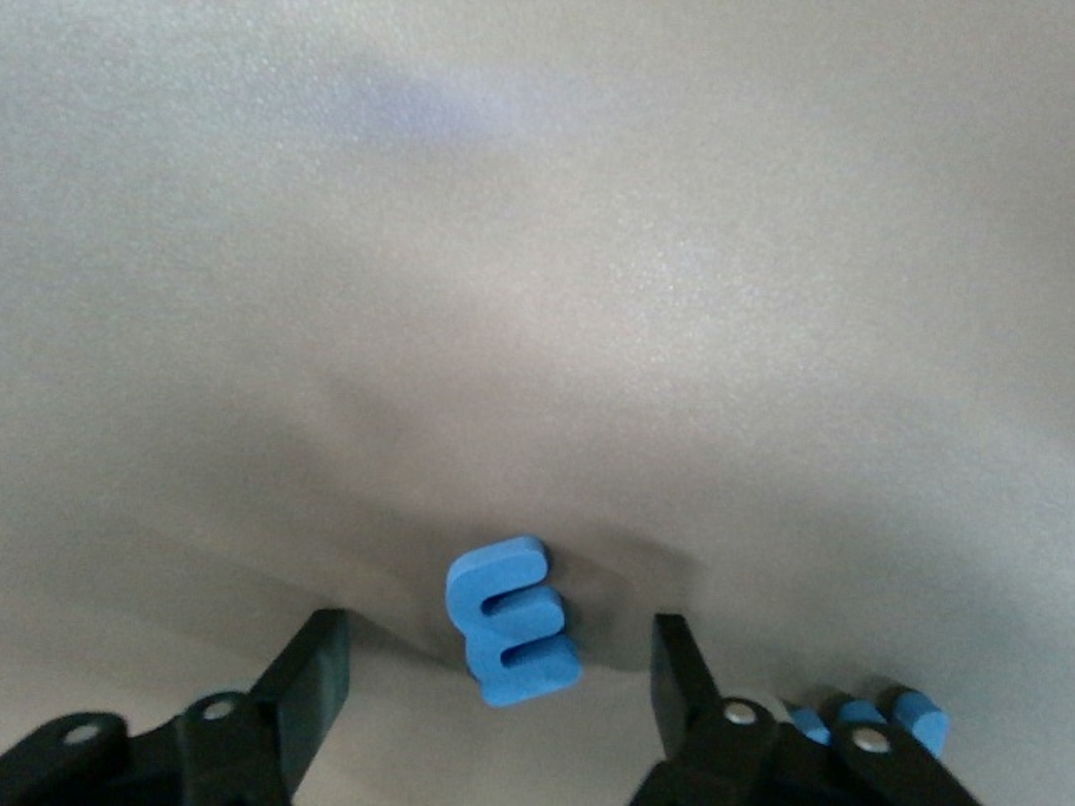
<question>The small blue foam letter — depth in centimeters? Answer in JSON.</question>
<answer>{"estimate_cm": 14.4}</answer>
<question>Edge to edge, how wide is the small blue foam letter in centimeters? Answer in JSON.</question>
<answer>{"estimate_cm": 2.3}</answer>
